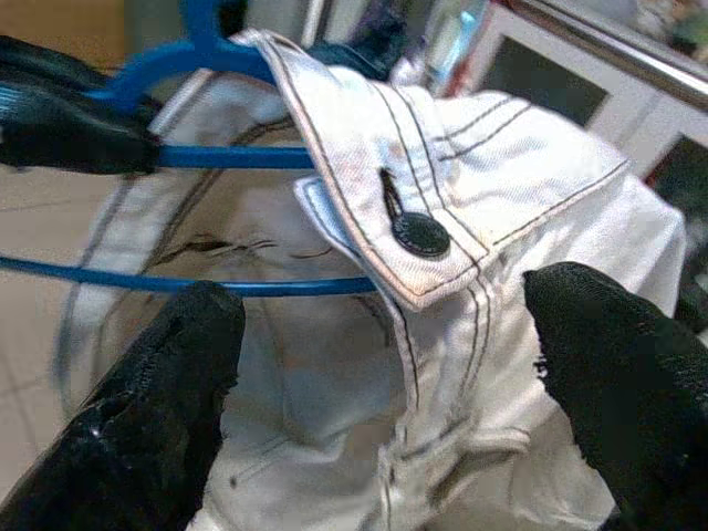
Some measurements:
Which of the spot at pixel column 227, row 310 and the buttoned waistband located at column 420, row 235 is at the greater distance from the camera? The buttoned waistband located at column 420, row 235.
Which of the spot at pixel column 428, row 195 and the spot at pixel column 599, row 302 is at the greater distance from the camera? The spot at pixel column 428, row 195.
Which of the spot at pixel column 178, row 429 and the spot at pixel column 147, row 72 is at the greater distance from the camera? The spot at pixel column 147, row 72.
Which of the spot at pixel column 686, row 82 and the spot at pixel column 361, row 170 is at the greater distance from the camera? The spot at pixel column 686, row 82.
